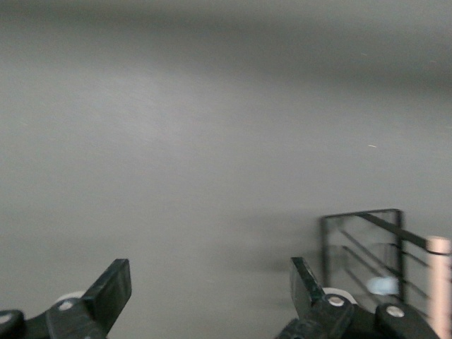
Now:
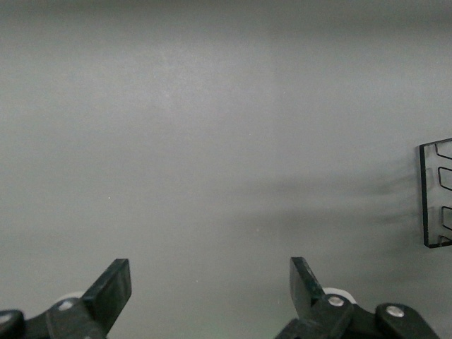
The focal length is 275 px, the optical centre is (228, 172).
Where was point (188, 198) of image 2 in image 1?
[34, 248]
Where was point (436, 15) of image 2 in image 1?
[339, 72]
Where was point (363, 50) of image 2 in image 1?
[258, 97]
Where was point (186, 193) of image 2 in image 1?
[33, 243]
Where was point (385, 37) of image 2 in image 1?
[284, 87]
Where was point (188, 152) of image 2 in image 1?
[40, 192]
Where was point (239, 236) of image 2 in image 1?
hidden
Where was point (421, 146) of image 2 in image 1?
[323, 217]
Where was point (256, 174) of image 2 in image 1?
[121, 229]
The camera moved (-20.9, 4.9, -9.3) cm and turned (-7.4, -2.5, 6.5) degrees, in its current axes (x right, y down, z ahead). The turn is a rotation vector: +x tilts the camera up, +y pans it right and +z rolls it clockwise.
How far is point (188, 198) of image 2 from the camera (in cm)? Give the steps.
Match in image 1: (34, 248)
Lens distortion: small
Without the rotation = (34, 248) rotated by (7.4, 2.5, -6.5) degrees = (64, 229)
Parallax in x = 64 - 188 = -124 px
Pixels from centre = 64 - 228 = -164 px
Depth = (focal length * move right - pixels from centre * move ahead) / parallax = (275 * (-20.9) - (-164) * (-9.3)) / (-124) = (-5747.5 - 1525.2) / (-124) = -7272.7 / (-124) = 58.7 cm
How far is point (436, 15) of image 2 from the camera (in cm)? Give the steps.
Match in image 1: (339, 72)
Lens distortion: small
Without the rotation = (339, 72) rotated by (7.4, 2.5, -6.5) degrees = (345, 13)
Parallax in x = 345 - 436 = -91 px
Pixels from centre = 345 - 228 = 117 px
Depth = (focal length * move right - pixels from centre * move ahead) / parallax = (275 * (-20.9) - 117 * (-9.3)) / (-91) = (-5747.5 - (-1088.1)) / (-91) = -4659.4 / (-91) = 51.2 cm
